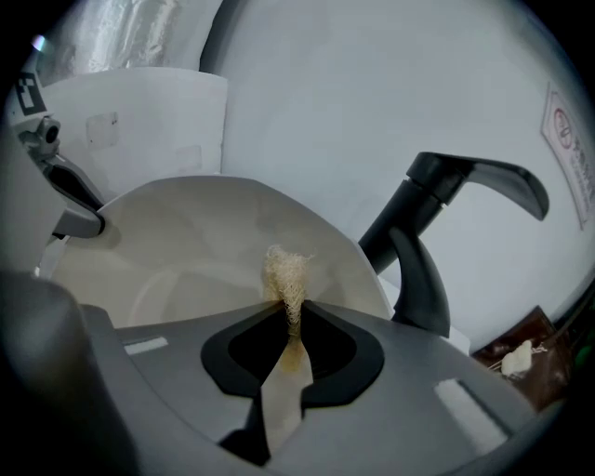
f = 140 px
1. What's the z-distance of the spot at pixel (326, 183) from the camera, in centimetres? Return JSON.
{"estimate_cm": 21.5}
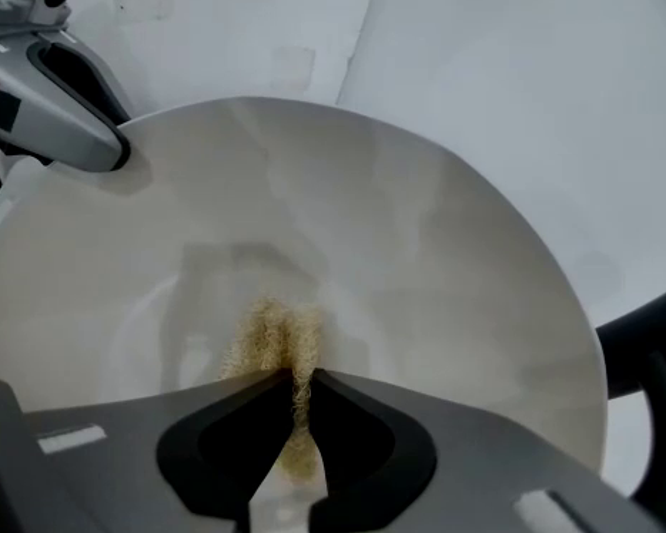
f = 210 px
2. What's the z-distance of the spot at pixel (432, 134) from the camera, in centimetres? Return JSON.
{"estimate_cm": 19.9}
